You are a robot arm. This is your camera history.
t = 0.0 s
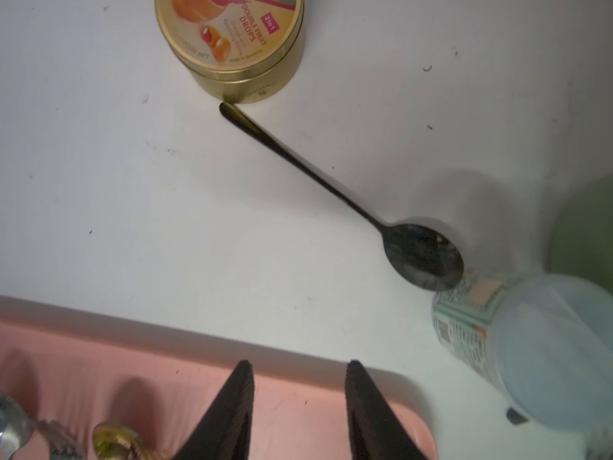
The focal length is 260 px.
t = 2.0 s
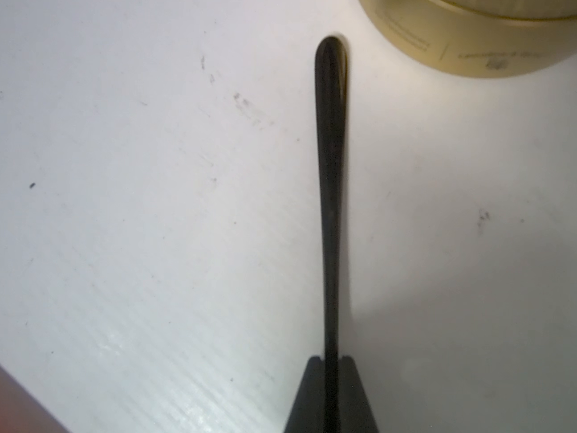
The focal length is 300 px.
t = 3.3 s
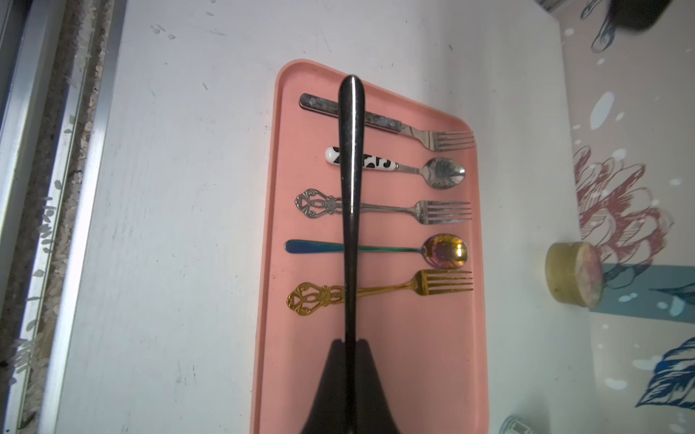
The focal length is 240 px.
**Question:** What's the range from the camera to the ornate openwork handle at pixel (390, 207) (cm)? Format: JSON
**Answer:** {"answer_cm": 26.9}

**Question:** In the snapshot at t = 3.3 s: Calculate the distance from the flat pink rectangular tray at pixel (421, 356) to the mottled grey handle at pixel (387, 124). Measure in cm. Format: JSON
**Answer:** {"answer_cm": 24.2}

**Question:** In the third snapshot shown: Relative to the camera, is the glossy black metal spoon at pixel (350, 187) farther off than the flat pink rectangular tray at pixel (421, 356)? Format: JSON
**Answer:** {"answer": false}

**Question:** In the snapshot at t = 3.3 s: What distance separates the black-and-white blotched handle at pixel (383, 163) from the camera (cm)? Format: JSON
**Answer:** {"answer_cm": 26.0}

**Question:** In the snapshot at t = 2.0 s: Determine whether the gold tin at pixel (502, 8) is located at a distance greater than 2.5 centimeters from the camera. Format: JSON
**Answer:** {"answer": true}

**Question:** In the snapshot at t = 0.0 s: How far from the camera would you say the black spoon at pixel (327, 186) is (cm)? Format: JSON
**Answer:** {"answer_cm": 19.6}

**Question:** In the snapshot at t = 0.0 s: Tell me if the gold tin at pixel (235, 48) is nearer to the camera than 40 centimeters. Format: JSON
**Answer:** {"answer": true}

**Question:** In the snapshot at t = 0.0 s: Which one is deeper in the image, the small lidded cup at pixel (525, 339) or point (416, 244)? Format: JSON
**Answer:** {"answer": "point (416, 244)"}

